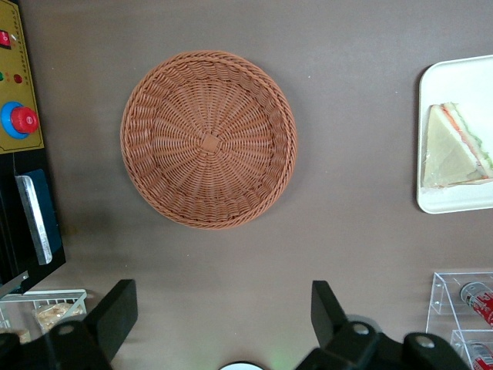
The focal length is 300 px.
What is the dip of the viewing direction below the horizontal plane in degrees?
about 75°
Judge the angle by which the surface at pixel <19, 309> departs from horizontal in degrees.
about 0°
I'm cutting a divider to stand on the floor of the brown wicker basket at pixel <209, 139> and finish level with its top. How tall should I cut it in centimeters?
about 4 centimeters
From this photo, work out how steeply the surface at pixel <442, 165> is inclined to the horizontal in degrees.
about 56°
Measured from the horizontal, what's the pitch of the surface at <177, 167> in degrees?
about 3°
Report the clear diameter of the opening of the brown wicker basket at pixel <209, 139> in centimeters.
about 28 centimeters
